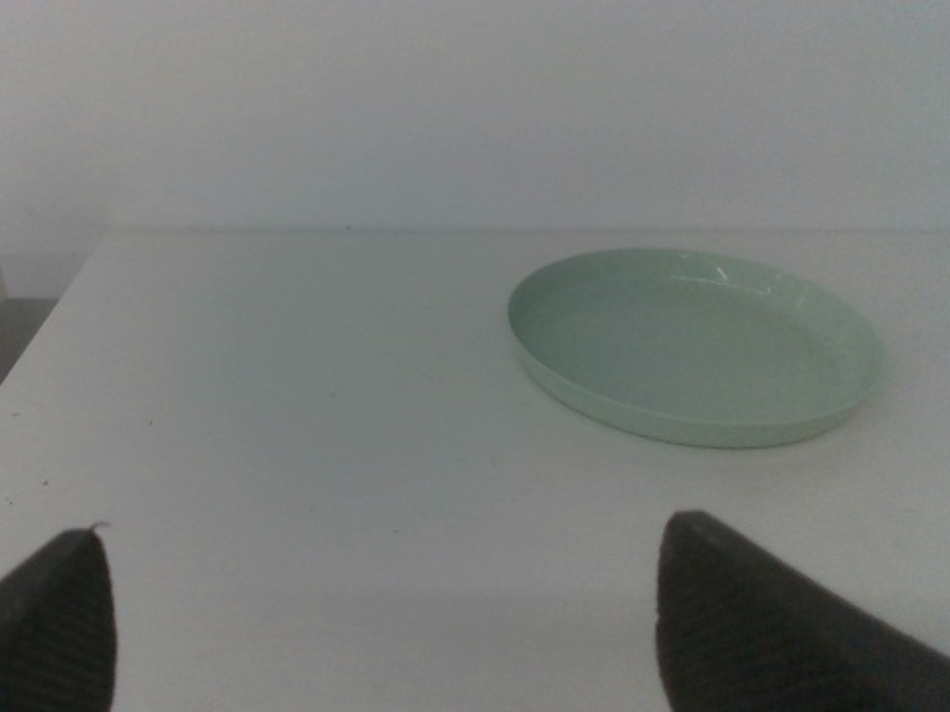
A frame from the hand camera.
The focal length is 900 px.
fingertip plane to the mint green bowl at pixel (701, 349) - 14 inches
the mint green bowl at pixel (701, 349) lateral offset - Right: 7 inches
